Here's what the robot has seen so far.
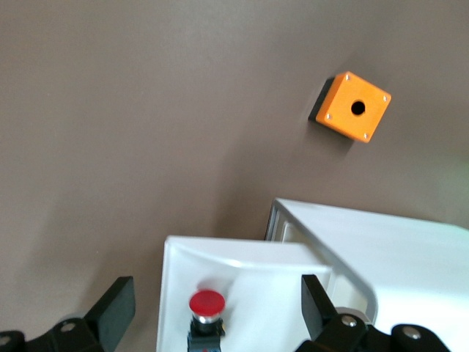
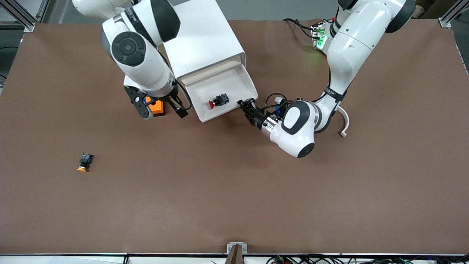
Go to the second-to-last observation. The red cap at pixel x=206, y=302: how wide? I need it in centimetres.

3.7 cm.

